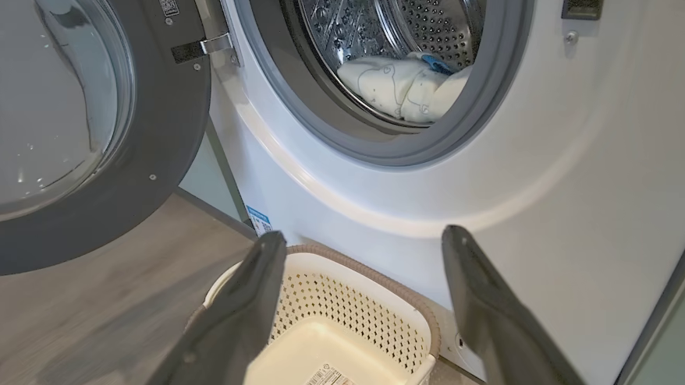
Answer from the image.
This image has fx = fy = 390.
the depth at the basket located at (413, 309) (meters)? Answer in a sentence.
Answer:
The range from the camera to the basket located at (413, 309) is 0.453m.
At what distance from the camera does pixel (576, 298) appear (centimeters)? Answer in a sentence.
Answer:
The distance from the camera to pixel (576, 298) is 31.3cm.
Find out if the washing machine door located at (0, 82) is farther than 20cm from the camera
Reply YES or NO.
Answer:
YES
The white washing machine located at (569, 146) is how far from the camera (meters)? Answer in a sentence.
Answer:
The white washing machine located at (569, 146) is at a depth of 0.255m.
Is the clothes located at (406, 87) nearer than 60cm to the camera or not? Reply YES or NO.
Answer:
YES
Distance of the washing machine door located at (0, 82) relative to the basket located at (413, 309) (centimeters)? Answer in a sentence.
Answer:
The distance from the basket located at (413, 309) to the washing machine door located at (0, 82) is 50.3cm.
